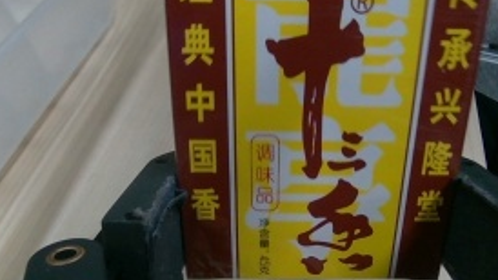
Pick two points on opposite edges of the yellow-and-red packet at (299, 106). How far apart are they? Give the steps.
True span ~ 5.8 cm
Opposite edges: (173, 106), (468, 106)
Apparent span = 468 - 173 = 295 px
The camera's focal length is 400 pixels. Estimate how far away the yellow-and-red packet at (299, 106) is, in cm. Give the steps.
Distance = focal length * true span / apparent span = 400 * 5.8 / 295 = 7.9 cm
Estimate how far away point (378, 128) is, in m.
0.079
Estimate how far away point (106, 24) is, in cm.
22.5
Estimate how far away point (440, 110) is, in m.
0.077
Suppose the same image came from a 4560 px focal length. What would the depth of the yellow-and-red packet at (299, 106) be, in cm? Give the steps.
Distance = focal length * true span / apparent span = 4560 * 5.8 / 295 = 89.7 cm
